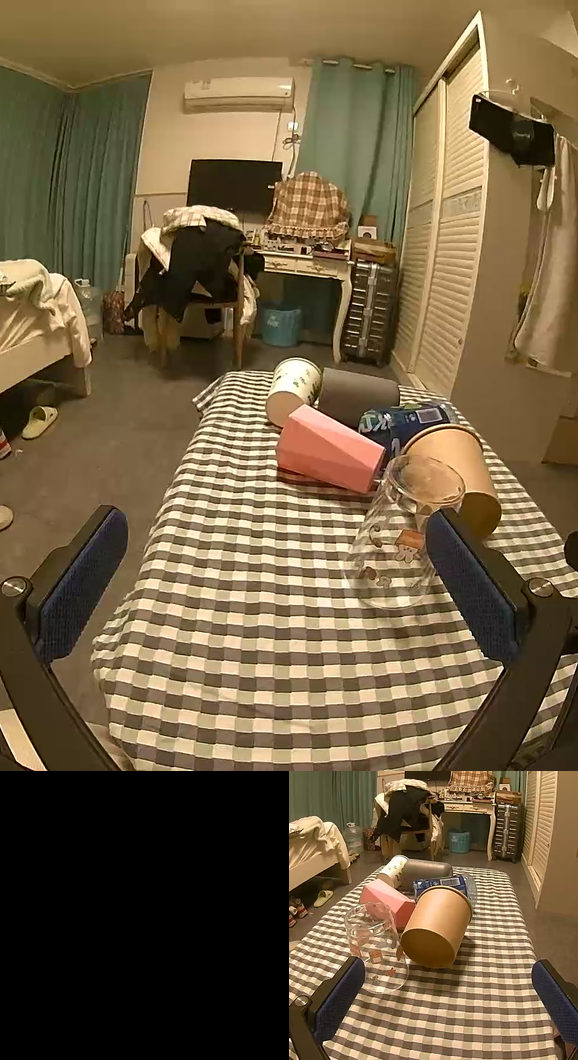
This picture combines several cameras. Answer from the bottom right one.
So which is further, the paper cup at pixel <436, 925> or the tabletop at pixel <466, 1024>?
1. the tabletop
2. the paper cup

2. the paper cup

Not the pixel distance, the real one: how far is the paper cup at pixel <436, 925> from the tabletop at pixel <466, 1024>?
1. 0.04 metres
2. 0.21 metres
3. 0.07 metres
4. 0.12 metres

4. 0.12 metres

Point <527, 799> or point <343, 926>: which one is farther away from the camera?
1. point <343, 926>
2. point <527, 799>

2. point <527, 799>

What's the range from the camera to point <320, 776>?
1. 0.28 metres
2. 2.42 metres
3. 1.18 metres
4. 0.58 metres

2. 2.42 metres

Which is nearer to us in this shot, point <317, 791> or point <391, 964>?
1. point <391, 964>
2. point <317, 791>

1. point <391, 964>

